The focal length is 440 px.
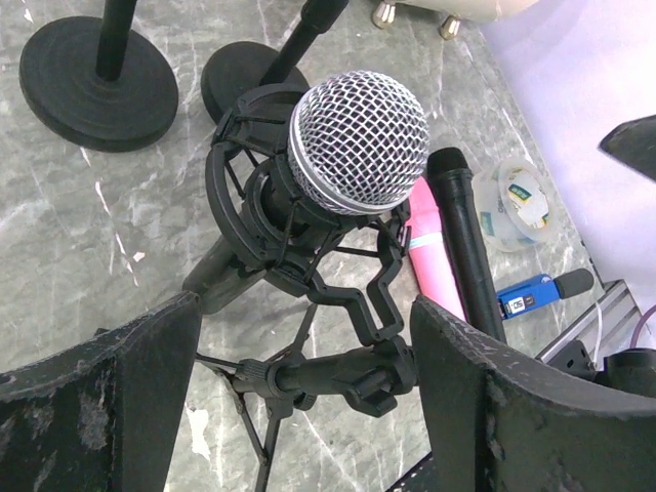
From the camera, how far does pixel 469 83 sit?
0.620 meters

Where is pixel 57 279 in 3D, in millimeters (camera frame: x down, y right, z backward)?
(22, -179, -289)

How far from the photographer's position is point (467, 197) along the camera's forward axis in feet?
1.559

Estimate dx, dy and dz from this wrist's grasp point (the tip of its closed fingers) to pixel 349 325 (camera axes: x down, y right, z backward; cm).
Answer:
(5.3, 2.7, -25.0)

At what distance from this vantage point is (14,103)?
0.305 meters

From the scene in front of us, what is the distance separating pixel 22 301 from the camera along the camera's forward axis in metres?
0.275

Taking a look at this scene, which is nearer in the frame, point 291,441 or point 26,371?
point 26,371

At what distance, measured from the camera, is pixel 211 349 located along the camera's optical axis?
0.330 meters

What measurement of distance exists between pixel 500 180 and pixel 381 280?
0.403 m

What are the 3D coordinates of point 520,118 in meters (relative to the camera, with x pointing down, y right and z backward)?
(-0.192, 0.288, -0.665)

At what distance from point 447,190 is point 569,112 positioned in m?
0.332

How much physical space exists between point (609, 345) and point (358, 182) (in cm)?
62.4

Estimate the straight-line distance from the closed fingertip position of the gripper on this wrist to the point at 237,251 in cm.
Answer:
3.5

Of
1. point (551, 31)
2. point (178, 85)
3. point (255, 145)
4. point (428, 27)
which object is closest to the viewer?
point (255, 145)

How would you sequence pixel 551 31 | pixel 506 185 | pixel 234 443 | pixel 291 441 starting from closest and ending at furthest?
pixel 234 443
pixel 291 441
pixel 506 185
pixel 551 31

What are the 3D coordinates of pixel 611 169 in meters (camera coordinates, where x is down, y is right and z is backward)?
(-0.111, 0.412, -0.644)

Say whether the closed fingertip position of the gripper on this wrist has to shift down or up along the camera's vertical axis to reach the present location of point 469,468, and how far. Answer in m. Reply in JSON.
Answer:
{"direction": "down", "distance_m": 0.027}

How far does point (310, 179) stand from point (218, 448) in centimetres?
24.2

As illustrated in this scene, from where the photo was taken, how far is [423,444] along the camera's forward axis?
406 millimetres

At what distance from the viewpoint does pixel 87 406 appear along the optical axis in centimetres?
7.8

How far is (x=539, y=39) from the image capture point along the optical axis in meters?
0.663

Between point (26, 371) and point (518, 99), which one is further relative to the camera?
point (518, 99)

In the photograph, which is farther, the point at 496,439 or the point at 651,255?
the point at 651,255

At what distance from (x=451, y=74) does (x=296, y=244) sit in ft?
1.714

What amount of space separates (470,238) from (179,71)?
0.327 meters

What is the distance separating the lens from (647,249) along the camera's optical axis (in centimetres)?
64.5

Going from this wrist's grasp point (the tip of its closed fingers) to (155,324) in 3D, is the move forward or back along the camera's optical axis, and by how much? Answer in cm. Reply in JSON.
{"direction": "back", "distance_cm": 4.0}
